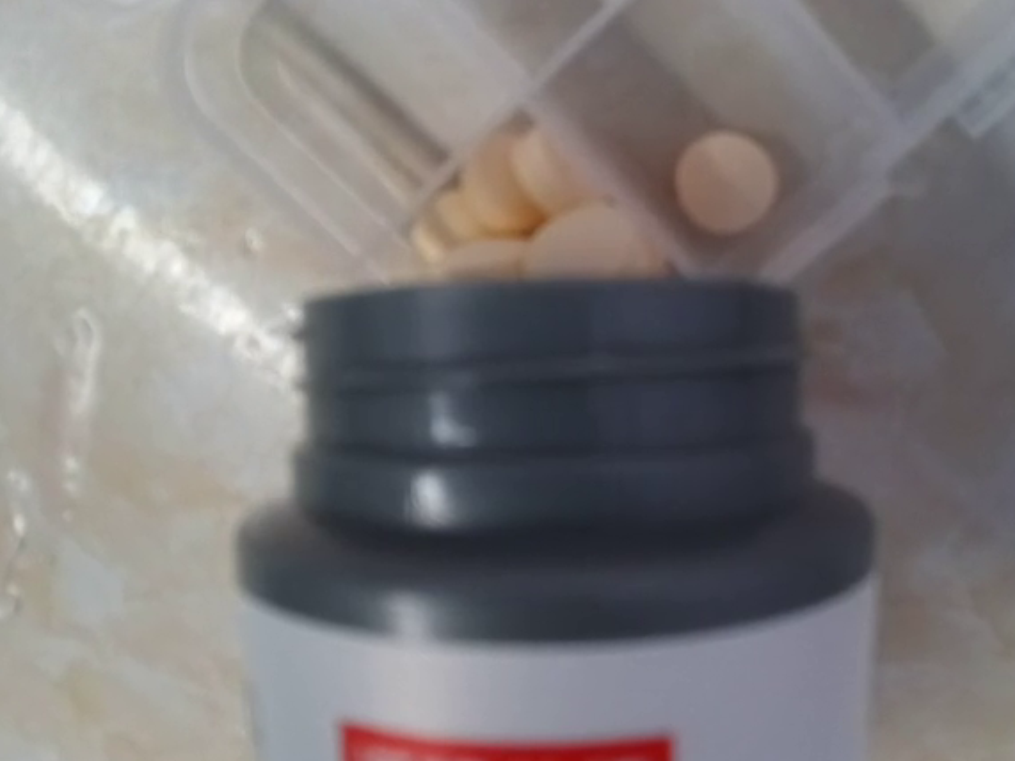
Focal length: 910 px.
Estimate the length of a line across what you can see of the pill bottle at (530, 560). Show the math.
Actual size ≈ 4.4 cm
Edge pixels: (240, 560), (871, 560)
Size in pixels = 871 - 240 = 631 px
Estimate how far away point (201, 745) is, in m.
0.15
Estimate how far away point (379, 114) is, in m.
0.10
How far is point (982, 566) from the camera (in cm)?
12.4
